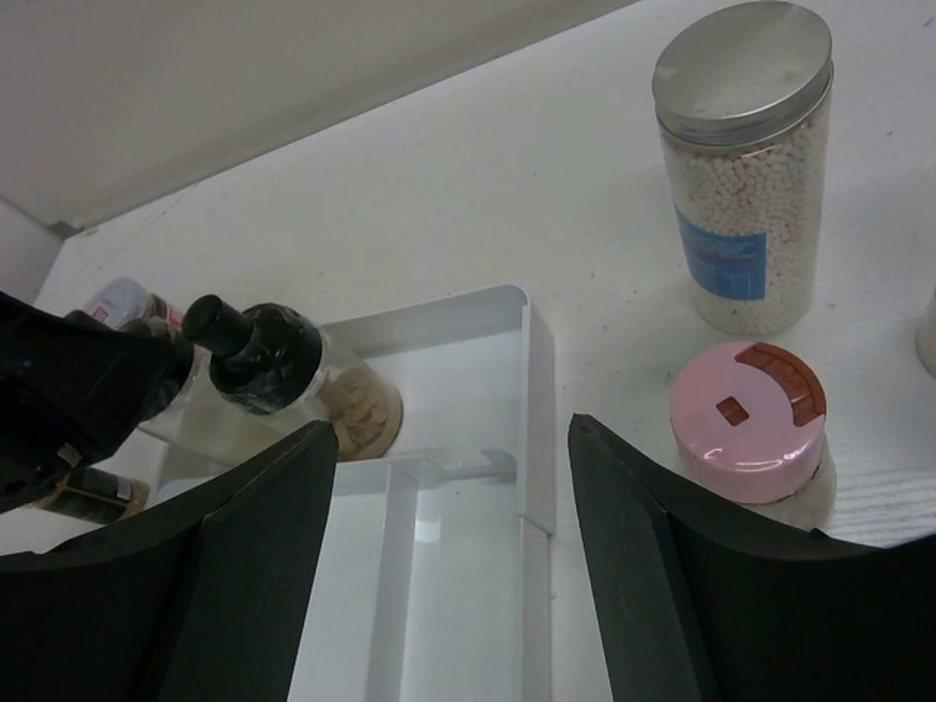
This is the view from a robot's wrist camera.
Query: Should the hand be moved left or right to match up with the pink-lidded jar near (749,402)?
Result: That's right.
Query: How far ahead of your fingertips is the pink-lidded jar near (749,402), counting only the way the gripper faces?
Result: Around 2.4 centimetres to go.
